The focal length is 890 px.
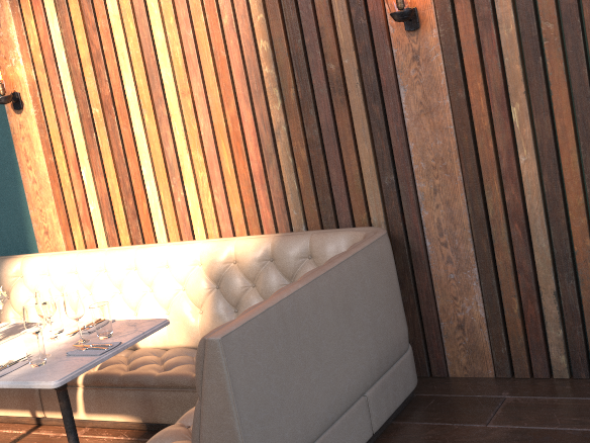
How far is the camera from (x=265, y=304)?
3.43 metres

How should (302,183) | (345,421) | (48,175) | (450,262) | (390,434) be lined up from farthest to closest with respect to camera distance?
(48,175) > (302,183) > (450,262) > (390,434) > (345,421)

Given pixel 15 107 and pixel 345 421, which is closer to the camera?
pixel 345 421

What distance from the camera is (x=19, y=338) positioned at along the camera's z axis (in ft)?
14.6

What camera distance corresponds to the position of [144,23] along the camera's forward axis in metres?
5.09

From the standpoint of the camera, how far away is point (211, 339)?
10.3 ft

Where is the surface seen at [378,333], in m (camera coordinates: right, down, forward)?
(0.39, 0.52, 4.17)

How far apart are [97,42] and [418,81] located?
2.04 meters

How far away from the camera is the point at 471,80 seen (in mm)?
4248

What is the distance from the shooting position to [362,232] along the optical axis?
4522mm

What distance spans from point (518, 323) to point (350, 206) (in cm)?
105

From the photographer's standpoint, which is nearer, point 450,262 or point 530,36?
point 530,36

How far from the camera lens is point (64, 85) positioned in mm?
5494

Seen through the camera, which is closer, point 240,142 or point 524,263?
point 524,263

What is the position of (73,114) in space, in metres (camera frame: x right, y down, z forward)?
(-1.37, -0.66, 5.52)

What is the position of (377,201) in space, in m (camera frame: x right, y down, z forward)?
(0.43, -0.10, 4.64)

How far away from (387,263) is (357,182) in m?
0.55

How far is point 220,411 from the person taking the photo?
3191mm

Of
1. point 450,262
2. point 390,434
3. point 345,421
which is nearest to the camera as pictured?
point 345,421

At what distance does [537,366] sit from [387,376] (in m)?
0.79

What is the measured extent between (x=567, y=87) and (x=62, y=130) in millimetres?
3110

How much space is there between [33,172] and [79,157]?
1.43ft

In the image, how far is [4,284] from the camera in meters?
5.83
